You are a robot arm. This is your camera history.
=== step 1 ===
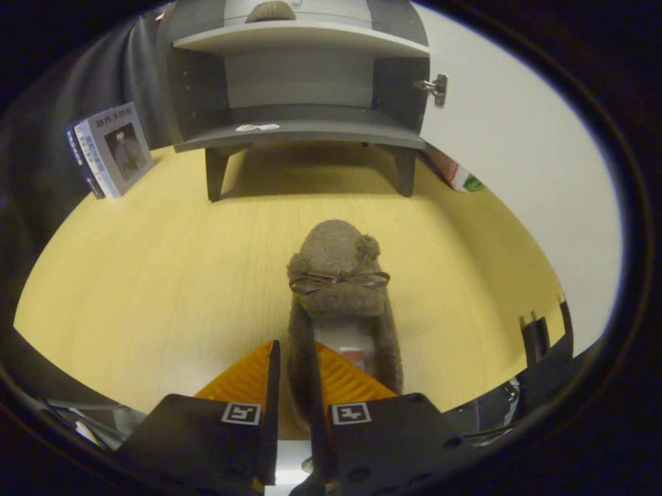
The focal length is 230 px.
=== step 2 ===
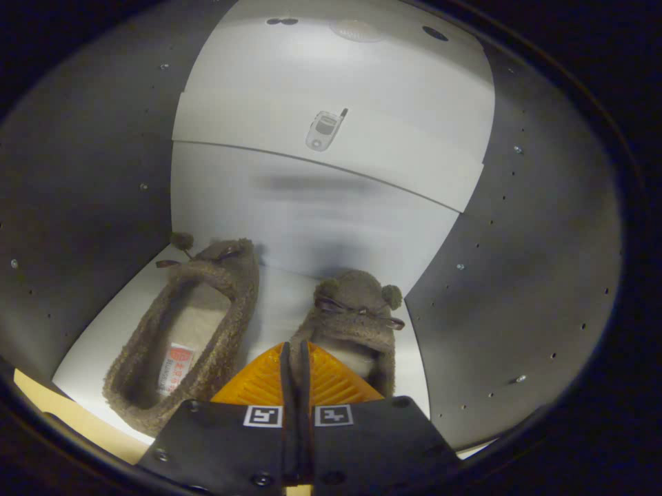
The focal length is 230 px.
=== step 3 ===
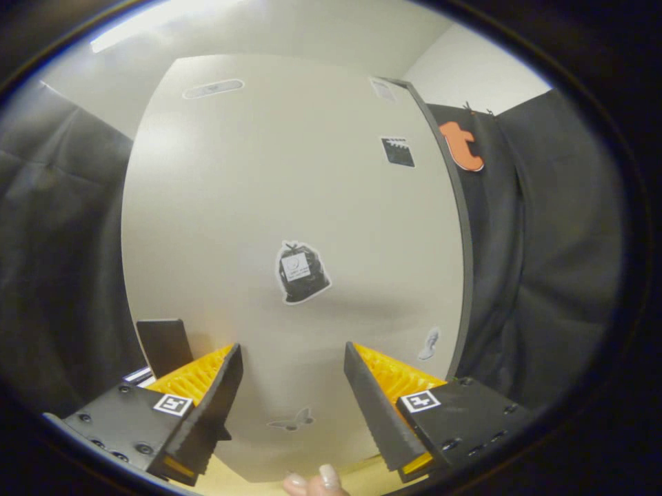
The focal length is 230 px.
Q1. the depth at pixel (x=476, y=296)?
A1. 23.8 inches.

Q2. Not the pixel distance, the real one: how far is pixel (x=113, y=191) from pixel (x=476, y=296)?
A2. 52.2 inches.

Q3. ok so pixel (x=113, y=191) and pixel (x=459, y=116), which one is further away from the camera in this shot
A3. Pixel (x=459, y=116).

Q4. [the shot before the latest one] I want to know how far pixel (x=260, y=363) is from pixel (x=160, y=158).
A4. 10.9 inches.

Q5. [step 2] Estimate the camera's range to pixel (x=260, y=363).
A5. 4.2 inches.

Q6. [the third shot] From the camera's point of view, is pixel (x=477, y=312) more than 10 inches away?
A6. Yes.

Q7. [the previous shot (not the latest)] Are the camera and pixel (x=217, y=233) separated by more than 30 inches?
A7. No.

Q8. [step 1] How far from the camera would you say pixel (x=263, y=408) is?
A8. 2.6 inches.

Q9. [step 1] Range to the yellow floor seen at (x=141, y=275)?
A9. 8.5 inches.

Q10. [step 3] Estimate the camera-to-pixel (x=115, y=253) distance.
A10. 20.3 inches.

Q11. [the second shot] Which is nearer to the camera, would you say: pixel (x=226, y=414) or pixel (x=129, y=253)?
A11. Pixel (x=226, y=414).

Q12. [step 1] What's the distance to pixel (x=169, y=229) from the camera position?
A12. 11.1 inches.

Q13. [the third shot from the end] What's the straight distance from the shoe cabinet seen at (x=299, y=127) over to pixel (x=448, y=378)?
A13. 15.2 inches.

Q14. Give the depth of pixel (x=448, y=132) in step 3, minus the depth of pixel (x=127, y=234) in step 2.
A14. 16.7 inches.

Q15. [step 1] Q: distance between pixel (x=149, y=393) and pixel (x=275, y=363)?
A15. 6.8 inches.

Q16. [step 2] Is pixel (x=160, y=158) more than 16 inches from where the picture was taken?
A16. No.

